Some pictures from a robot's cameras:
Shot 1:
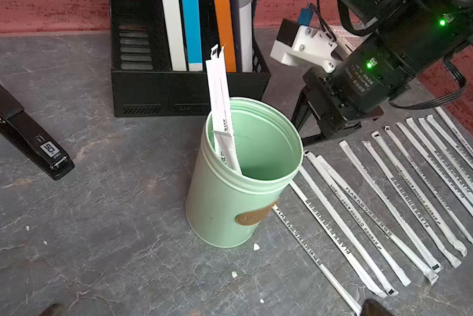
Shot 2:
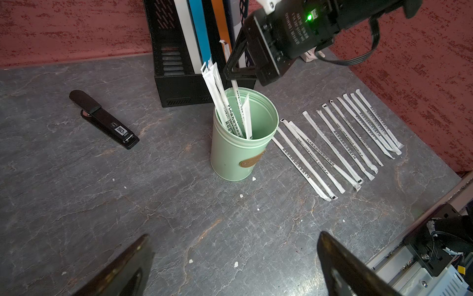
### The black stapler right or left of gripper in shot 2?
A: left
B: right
A

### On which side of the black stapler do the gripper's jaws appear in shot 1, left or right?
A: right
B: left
A

